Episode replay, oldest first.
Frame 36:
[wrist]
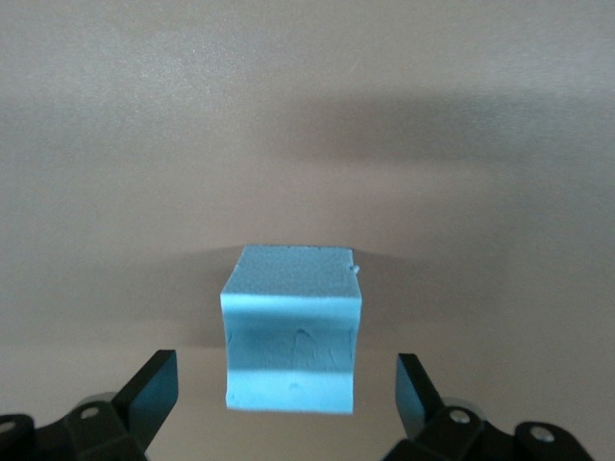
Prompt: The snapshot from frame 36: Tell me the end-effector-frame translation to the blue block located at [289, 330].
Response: Right: 0.1 inches, then up: 1.0 inches, then back: 0.5 inches

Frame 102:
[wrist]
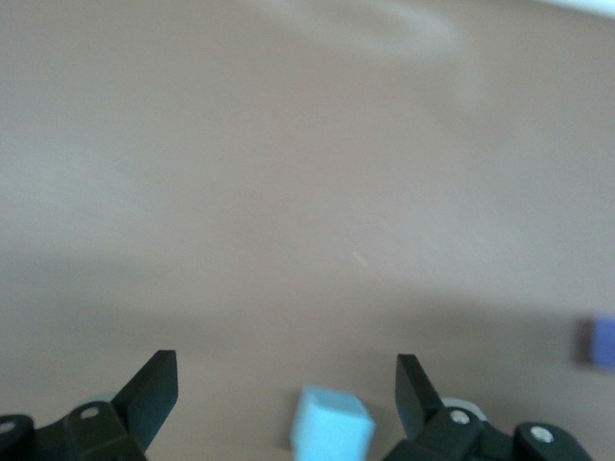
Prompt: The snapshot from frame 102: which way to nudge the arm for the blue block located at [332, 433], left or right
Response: Right

